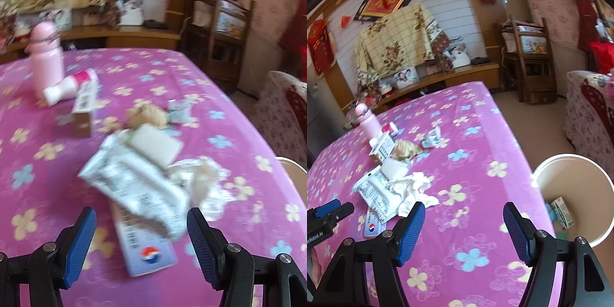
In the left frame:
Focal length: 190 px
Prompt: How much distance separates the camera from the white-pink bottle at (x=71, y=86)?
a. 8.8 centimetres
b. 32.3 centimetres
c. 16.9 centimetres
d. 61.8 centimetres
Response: b.

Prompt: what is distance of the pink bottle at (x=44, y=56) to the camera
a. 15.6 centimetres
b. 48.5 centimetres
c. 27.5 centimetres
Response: c.

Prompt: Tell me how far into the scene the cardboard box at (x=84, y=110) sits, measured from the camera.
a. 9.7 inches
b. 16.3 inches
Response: a.

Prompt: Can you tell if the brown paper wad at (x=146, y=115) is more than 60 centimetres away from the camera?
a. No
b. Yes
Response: a.

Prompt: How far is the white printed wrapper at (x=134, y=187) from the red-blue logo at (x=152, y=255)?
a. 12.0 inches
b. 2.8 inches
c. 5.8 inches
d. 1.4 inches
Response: b.

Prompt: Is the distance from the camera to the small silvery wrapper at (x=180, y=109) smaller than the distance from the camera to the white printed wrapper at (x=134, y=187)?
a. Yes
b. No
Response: b.

